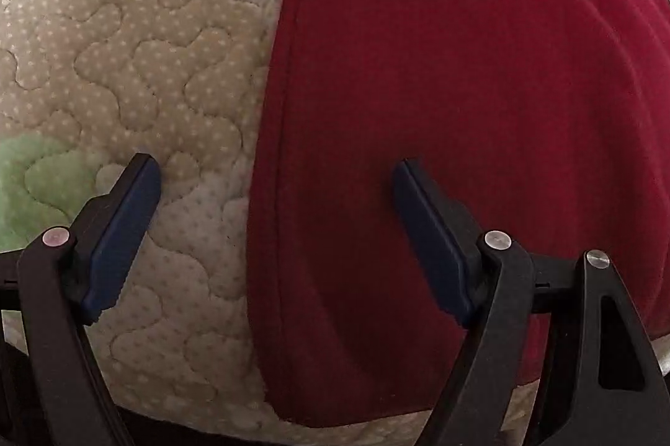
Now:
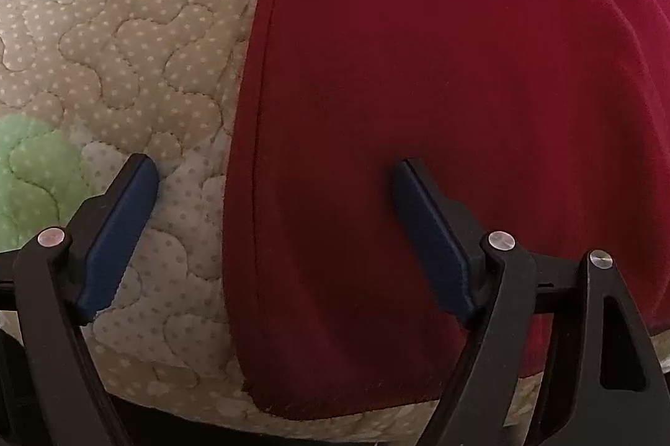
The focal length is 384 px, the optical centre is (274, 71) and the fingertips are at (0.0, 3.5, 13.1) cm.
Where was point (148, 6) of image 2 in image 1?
[166, 27]
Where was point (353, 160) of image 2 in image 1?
[365, 181]
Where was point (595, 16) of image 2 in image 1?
[590, 37]
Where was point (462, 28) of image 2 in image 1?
[467, 51]
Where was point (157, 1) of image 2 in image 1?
[175, 22]
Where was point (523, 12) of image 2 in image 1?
[524, 35]
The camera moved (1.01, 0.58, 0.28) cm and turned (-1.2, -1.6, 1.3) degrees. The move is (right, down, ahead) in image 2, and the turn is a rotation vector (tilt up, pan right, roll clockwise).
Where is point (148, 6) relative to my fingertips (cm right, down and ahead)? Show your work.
Same point in image 1: (166, 27)
Lens distortion: too large to triangulate
Depth by eye ≈ 13.7 cm
Right of the camera ≈ -4.7 cm
Down from the camera ≈ -2.4 cm
From the fingertips = (right, down, depth) − fingertips = (-4.7, -2.4, 13.7) − (0.0, 3.5, 13.1) = (-4.7, -5.9, 0.6) cm
If I closed now, would that point be between the fingertips? no
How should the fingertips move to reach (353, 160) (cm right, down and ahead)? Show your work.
Same point in image 1: (365, 181)
Lens distortion: too large to triangulate
Depth by eye ≈ 11.1 cm
Right of the camera ≈ 2.4 cm
Down from the camera ≈ 2.7 cm
From the fingertips = (right, down, depth) − fingertips = (2.4, 2.7, 11.1) − (0.0, 3.5, 13.1) = (2.4, -0.8, -2.0) cm
If I closed now, would that point be between the fingertips? maybe
